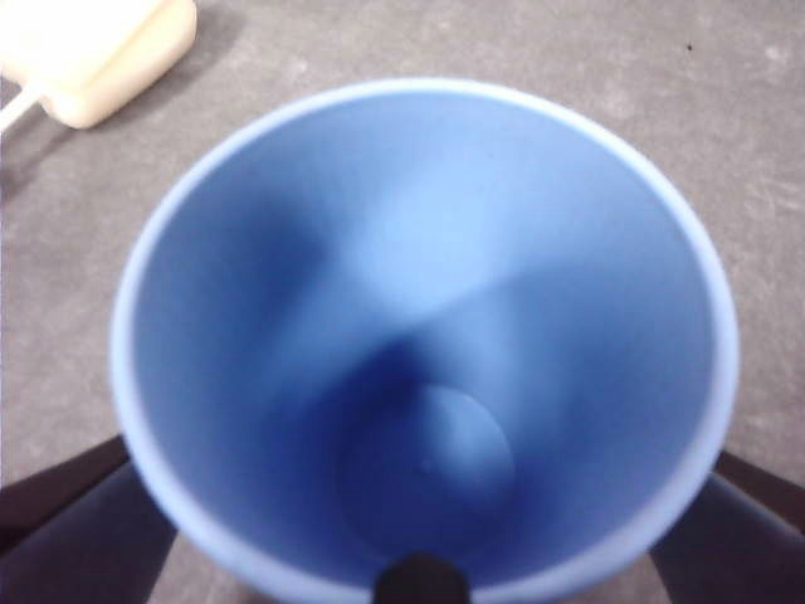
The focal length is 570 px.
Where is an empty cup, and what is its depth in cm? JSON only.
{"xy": [416, 326], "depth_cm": 14.3}
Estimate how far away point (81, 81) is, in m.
0.225
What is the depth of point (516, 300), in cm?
12.4
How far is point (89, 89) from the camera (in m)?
0.230
